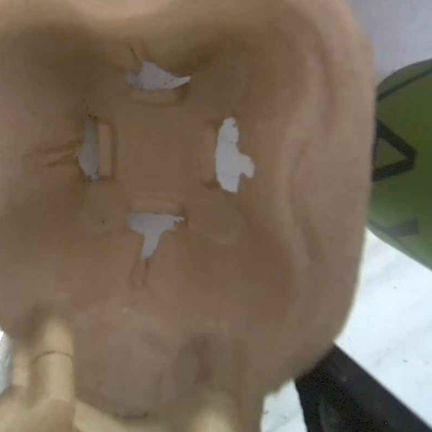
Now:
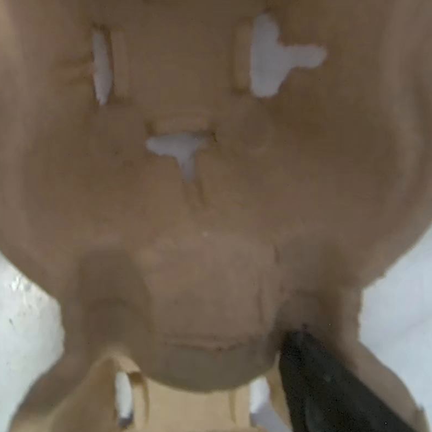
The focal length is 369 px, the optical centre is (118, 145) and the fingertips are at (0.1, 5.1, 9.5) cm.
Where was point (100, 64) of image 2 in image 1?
[89, 147]
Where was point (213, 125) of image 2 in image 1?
[183, 211]
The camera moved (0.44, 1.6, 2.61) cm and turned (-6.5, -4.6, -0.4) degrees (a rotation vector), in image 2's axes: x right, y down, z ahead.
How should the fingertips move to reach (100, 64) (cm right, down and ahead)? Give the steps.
Same point in image 1: (89, 147)
Lens distortion: small, but non-square pixels can throw off triangulation
Depth by eye: about 10.9 cm
Right of the camera: about -0.5 cm
Down from the camera: about -2.2 cm
Offset = (right, down, depth) - fingertips = (-0.5, -2.2, 10.9) - (0.1, 5.1, 9.5) = (-0.6, -7.3, 1.4) cm
Between the fingers? no
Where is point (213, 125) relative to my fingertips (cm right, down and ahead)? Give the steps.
Same point in image 1: (183, 211)
Lens distortion: small, but non-square pixels can throw off triangulation
Depth by eye: about 10.9 cm
Right of the camera = (x - centre x) * depth / focal length = (213 - 118) * 10.9 / 369 = 2.8 cm
Down from the camera = (y - centre y) * depth / focal length = (125 - 145) * 10.9 / 369 = -0.6 cm
Offset = (right, down, depth) - fingertips = (2.8, -0.6, 10.9) - (0.1, 5.1, 9.5) = (2.7, -5.7, 1.4) cm
Between the fingers? no
